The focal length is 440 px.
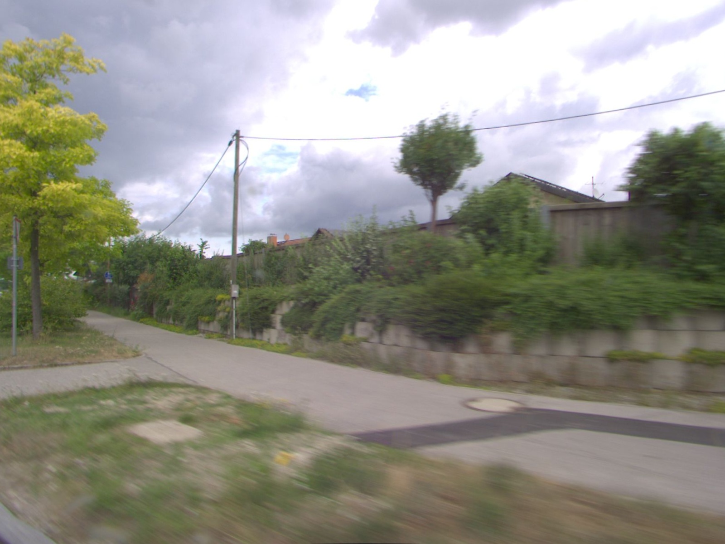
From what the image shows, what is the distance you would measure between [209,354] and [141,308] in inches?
691

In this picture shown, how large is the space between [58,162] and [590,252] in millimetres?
11290

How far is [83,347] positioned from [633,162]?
480 inches

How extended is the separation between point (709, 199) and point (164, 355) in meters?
10.6

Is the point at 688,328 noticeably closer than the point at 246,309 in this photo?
Yes

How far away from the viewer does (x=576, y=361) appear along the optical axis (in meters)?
6.59

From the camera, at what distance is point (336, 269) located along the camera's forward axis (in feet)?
37.8

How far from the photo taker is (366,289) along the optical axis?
10.0m

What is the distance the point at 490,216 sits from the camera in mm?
9440

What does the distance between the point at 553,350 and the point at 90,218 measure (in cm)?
992

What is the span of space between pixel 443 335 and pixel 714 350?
3.76m

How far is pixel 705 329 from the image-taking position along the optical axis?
6245mm

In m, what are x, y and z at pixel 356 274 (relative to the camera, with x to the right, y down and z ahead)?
(-0.16, 0.05, 11.66)

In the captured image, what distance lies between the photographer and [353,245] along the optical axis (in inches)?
503

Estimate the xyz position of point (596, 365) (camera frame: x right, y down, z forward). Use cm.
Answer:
(345, 132, 651)

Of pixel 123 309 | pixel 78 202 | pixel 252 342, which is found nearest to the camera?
pixel 78 202

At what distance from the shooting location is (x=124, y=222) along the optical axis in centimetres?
1296

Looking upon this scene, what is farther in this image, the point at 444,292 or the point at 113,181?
the point at 113,181

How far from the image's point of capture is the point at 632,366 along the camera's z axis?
6277 mm

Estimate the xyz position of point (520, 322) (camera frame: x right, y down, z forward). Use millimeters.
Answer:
(2515, 765, 7035)

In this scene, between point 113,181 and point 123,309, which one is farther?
point 123,309

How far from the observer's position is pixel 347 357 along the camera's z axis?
30.1 ft

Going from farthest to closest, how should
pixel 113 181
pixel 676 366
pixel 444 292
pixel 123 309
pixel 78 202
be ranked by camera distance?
1. pixel 123 309
2. pixel 113 181
3. pixel 78 202
4. pixel 444 292
5. pixel 676 366
